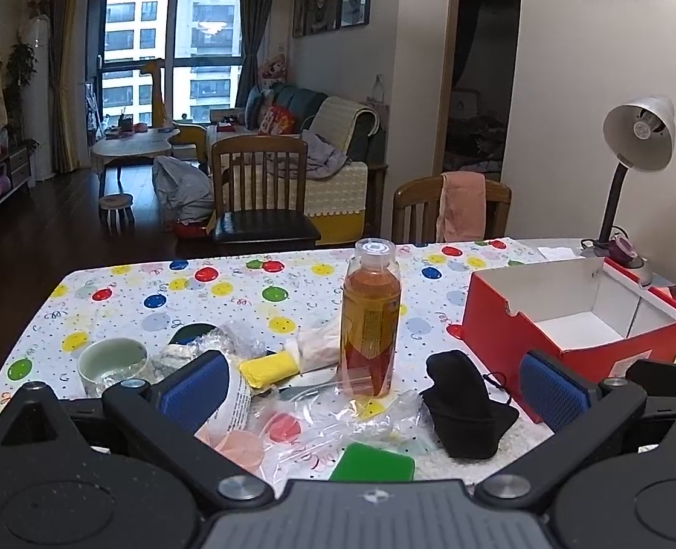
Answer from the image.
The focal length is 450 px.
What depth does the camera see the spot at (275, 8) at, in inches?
It's roughly 162.2 inches from the lens.
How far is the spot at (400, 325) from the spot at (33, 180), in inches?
The distance is about 175.1 inches.
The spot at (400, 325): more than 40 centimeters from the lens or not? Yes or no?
Yes
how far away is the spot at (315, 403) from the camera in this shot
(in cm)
Depth: 50.2 centimeters.
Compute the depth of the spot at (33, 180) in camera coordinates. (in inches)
I'd estimate 144.5 inches.
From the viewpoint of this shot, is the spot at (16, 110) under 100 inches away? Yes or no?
No
